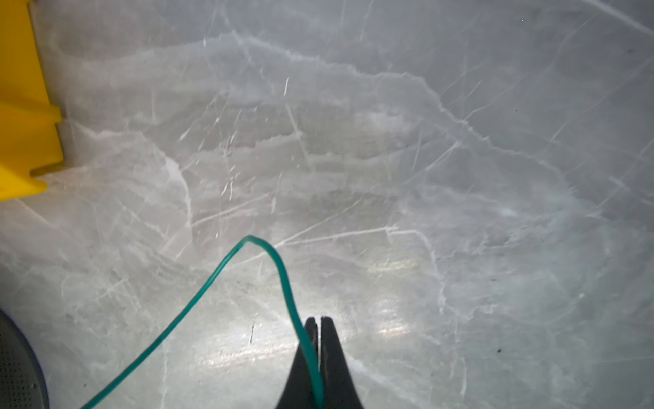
As far as I can tell, the spot at [196, 84] is 17.6 centimeters from the camera.
The distance from the spot at [511, 71] to the spot at [509, 66] is 0.4 centimeters.
In camera coordinates, the spot at [501, 25] has a depth of 16.5 centimeters.
The range from the camera to the spot at [511, 71] is 16.5 centimeters.
The actual distance between the spot at [196, 84] and the spot at [501, 25] is close to 22.8 centimeters.
The spot at [475, 253] and the spot at [534, 396] sit about 10.8 centimeters from each other.
